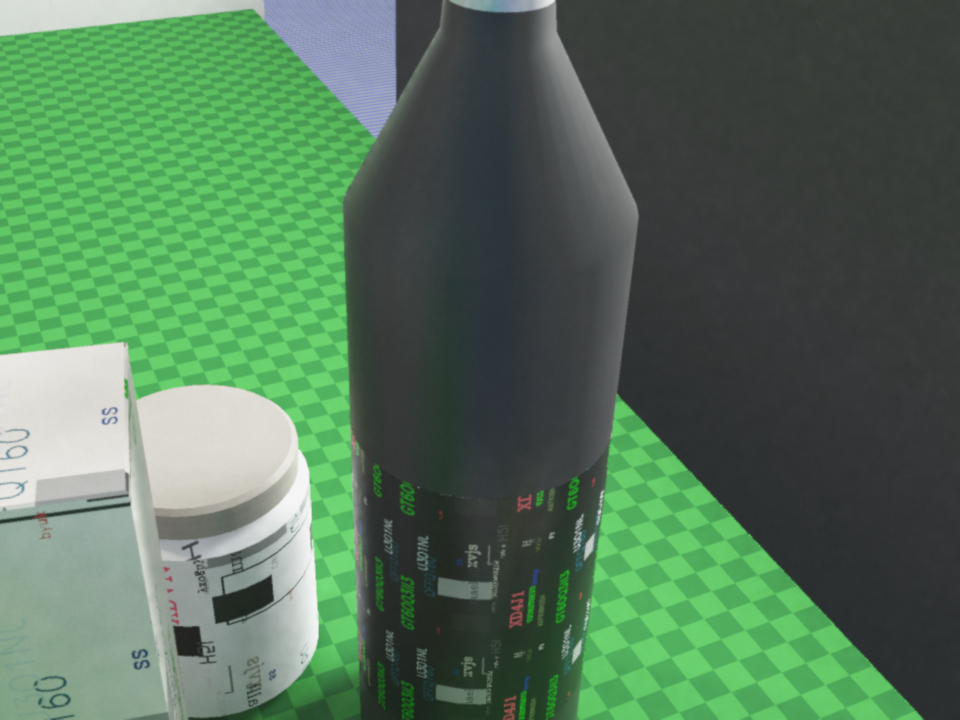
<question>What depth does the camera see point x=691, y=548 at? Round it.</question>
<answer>Around 0.57m.</answer>
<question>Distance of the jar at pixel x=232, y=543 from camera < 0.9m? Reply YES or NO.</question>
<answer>YES.</answer>
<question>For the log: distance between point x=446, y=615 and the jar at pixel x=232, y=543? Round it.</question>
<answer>It comes to 0.09m.</answer>
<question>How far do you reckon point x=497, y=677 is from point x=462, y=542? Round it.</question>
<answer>0.06m</answer>
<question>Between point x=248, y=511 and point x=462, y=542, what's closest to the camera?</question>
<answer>Point x=462, y=542, by the look of it.</answer>
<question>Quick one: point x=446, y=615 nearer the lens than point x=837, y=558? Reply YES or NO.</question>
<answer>YES.</answer>
